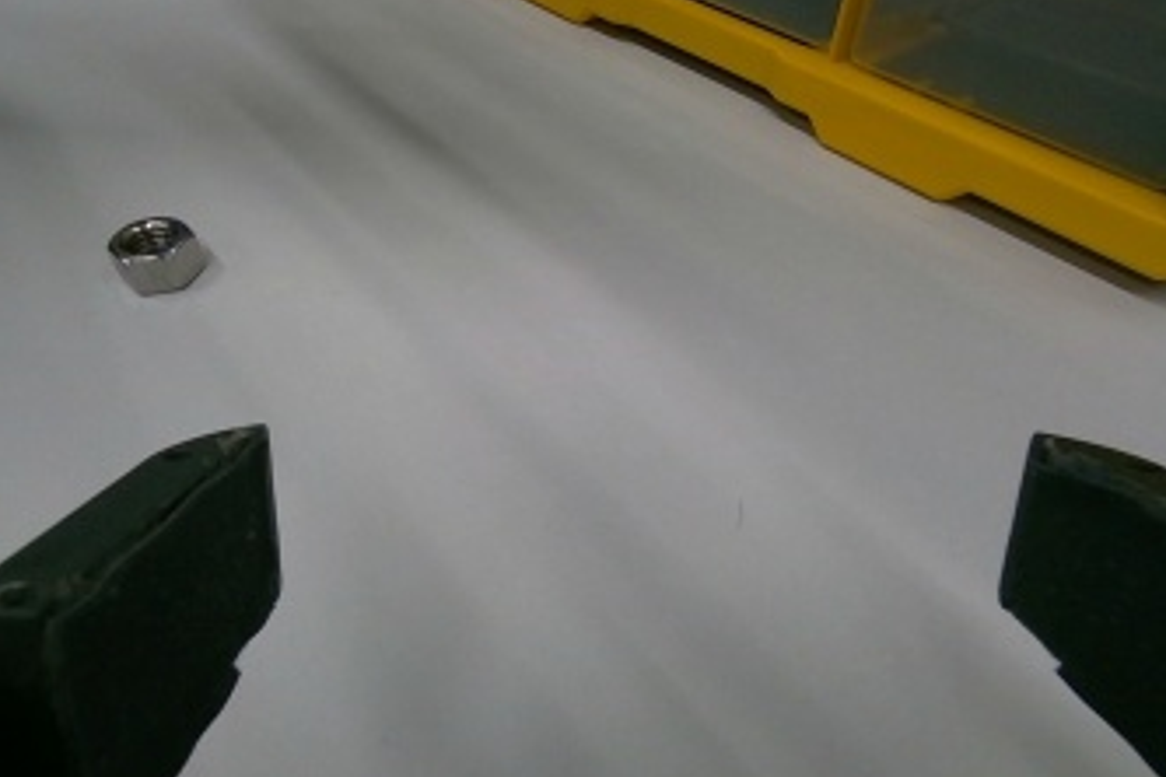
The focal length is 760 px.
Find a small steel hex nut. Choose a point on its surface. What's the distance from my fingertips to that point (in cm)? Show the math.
Where the fingertips would meet: at (623, 440), depth ≈ 11.2 cm
Small steel hex nut: at (159, 253), depth ≈ 21.0 cm
Ahead = object depth - fingertip depth = 21.0 - 11.2 = 9.8 cm
Right of the fingertips ≈ -12.1 cm
Down from the fingertips ≈ -4.6 cm
Straight-line distance = sqrt(ahead^2 + right^2 + down^2) = sqrt(9.8^2 + (-12.1)^2 + (-4.6)^2) = 16.2 cm
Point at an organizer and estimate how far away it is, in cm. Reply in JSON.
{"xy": [1087, 99], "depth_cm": 21.8}
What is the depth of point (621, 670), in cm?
14.1
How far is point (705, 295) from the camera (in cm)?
21.8
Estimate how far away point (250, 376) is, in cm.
19.4
